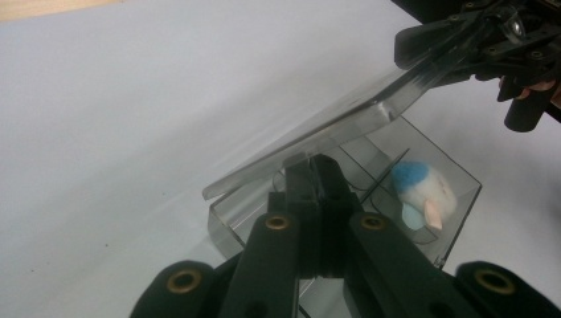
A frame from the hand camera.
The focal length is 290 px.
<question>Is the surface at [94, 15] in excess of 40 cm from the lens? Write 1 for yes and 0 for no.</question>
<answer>0</answer>
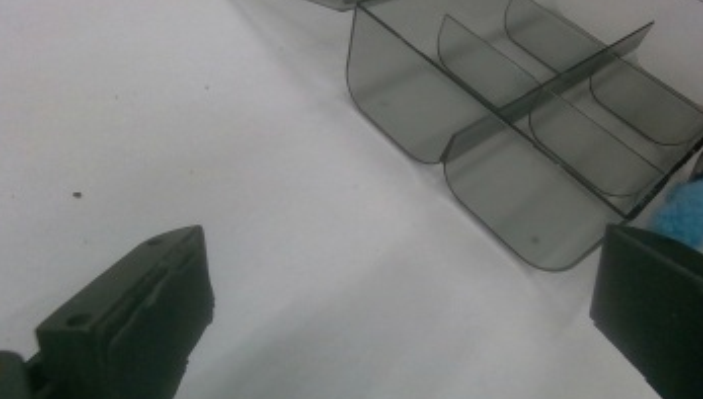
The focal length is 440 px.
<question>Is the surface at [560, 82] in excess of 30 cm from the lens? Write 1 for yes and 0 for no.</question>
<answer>0</answer>
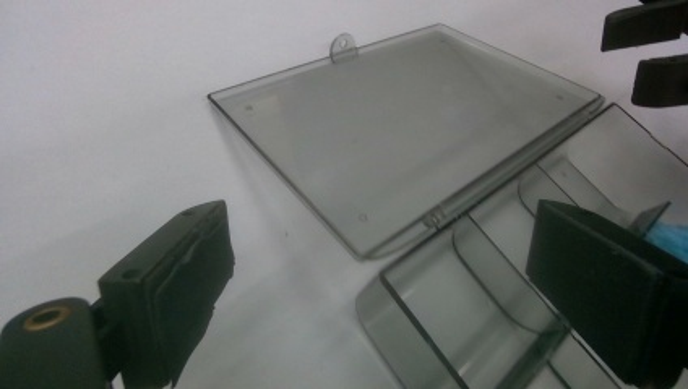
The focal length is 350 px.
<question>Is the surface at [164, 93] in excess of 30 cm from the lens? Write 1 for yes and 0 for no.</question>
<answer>0</answer>
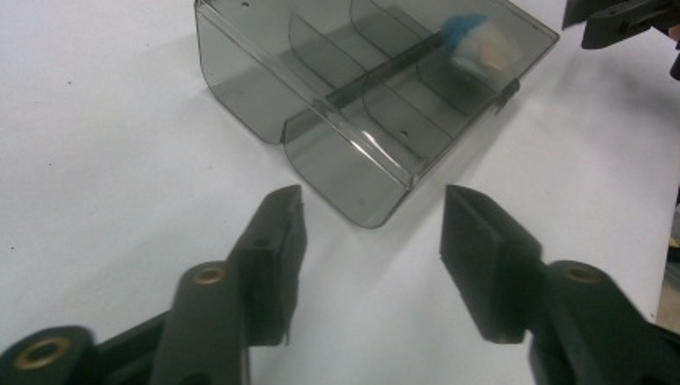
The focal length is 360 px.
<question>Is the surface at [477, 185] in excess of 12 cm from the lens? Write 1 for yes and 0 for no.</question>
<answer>1</answer>
